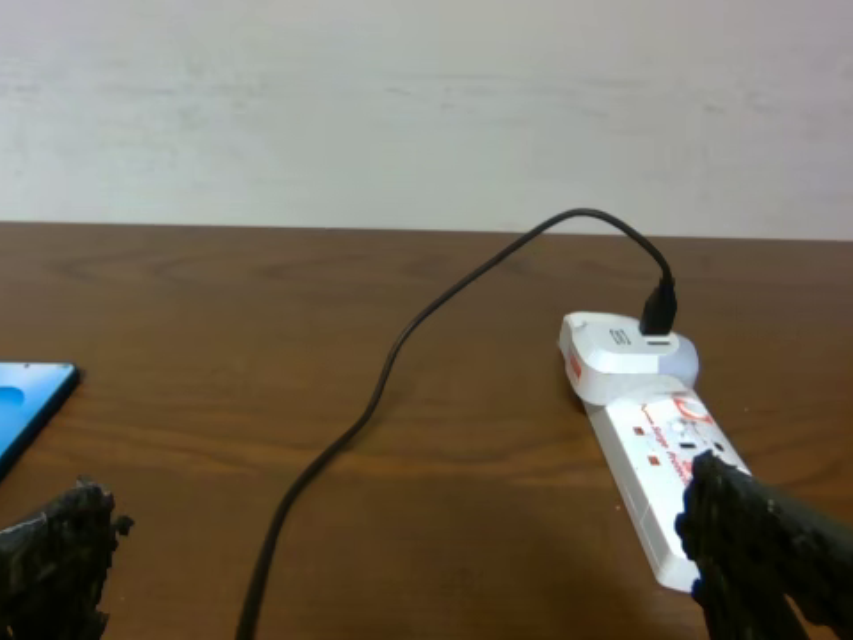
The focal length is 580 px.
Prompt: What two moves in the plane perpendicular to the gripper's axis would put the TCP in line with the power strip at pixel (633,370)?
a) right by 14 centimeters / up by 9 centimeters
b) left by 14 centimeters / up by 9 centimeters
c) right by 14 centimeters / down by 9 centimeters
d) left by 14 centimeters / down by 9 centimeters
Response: c)

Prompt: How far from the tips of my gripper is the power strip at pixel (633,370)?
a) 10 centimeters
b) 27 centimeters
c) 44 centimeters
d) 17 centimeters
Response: b)

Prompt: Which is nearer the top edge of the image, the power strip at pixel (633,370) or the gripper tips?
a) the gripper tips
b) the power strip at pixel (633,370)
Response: b)

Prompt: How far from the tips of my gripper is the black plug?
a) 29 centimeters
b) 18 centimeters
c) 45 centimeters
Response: a)

